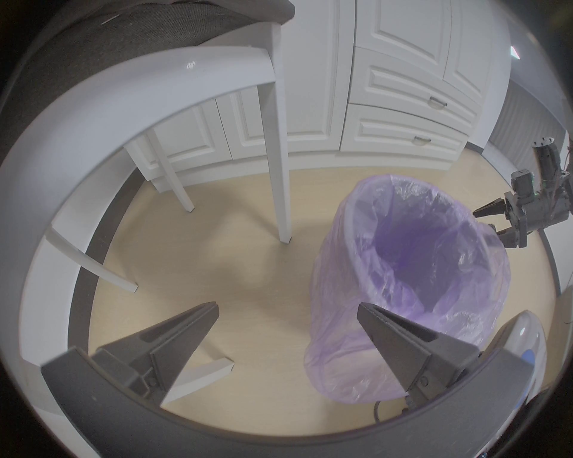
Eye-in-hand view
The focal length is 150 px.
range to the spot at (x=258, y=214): 47.9 centimeters
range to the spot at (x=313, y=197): 51.2 centimeters
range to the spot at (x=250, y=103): 37.1 centimeters
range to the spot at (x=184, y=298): 32.9 centimeters
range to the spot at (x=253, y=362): 25.2 centimeters
